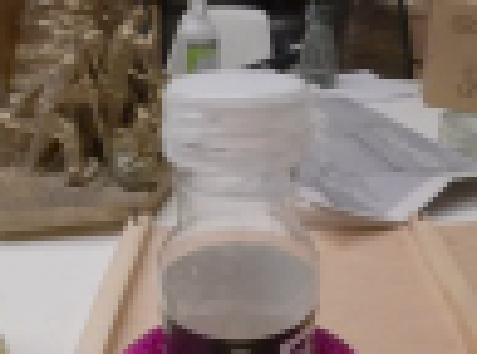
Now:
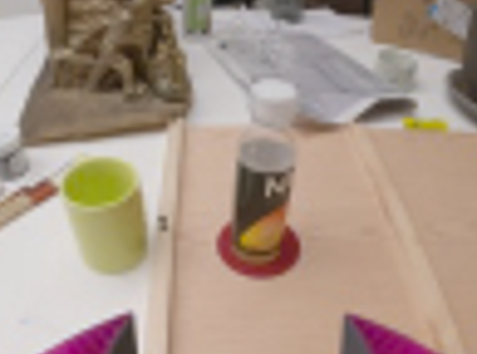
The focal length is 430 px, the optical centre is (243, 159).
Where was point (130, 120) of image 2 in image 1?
[67, 216]
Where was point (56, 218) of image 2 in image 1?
out of view
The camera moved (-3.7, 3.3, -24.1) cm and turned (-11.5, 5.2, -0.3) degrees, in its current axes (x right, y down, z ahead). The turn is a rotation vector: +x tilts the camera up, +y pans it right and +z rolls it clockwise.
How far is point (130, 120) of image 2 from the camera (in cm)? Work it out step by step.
Match in image 1: (67, 216)
Lens distortion: too large to triangulate
Estimated depth ≈ 60.8 cm
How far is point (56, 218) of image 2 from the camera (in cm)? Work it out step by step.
Match in image 1: out of view, so can't triangulate
Estimated depth ≈ 47.8 cm
